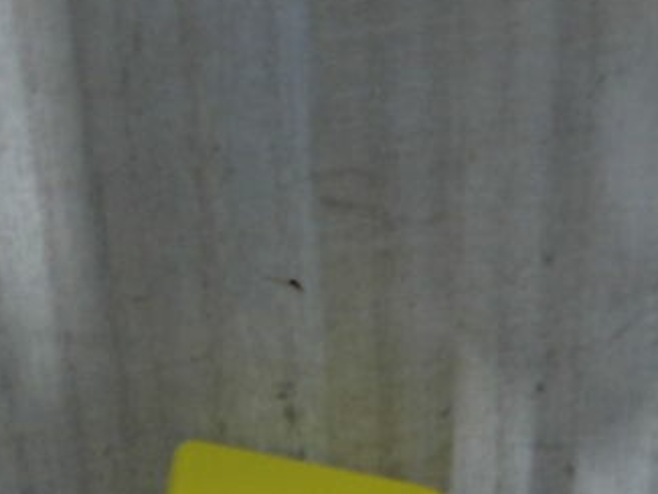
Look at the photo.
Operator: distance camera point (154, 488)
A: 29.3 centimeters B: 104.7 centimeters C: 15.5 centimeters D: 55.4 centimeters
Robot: C: 15.5 centimeters
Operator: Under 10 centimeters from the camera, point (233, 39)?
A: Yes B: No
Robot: B: No
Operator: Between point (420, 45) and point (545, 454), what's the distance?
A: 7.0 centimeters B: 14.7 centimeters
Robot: A: 7.0 centimeters
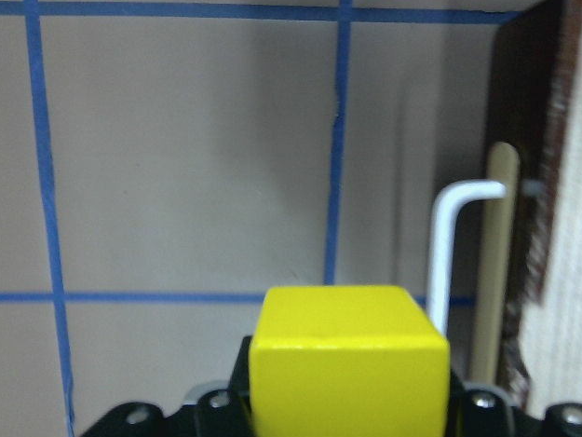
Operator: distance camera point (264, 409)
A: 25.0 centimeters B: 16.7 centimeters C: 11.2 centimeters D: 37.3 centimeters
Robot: C: 11.2 centimeters
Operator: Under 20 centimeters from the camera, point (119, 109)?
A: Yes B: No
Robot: B: No
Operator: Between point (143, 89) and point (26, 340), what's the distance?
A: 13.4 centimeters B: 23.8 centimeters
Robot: B: 23.8 centimeters
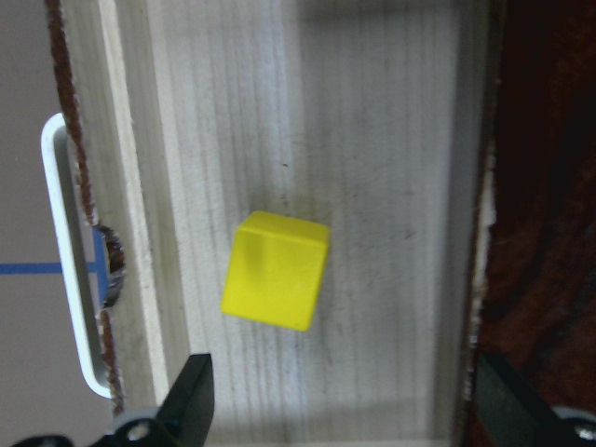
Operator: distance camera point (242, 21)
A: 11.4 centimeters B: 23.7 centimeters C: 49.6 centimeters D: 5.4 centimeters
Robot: B: 23.7 centimeters
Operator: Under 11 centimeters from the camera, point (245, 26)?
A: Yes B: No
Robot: B: No
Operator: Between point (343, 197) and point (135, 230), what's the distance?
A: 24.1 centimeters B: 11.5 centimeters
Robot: B: 11.5 centimeters
